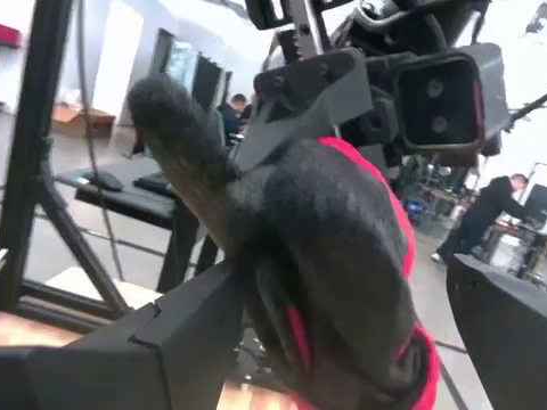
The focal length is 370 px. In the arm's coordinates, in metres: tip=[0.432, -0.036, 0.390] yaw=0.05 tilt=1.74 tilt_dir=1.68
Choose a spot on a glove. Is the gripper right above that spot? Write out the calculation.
Glove: at (279, 222)
Going straight down, the gripper lands at: (324, 330)
Offset right in the picture ~ -0.024 m
Offset up in the picture ~ -0.003 m
Picture right, in the arm's axes = (cos(yaw), sin(yaw)) = (cos(0.05), sin(0.05)) = (0.999, 0.050)
Picture up, in the arm's axes = (-sin(yaw), cos(yaw)) = (-0.050, 0.999)
Move = offset right * picture right + offset up * picture up = -0.024 * (0.999, 0.050) + (-0.003) * (-0.050, 0.999) = (-0.024, -0.004) m
Goal = tip + move = (0.432, -0.036) + (-0.024, -0.004) = (0.408, -0.040) m
Length of the move = sqrt((-0.024)**2 + (-0.004)**2) = 0.024 m
Lined up (within 0.02 m)? 0.024 >= 0.02, so no
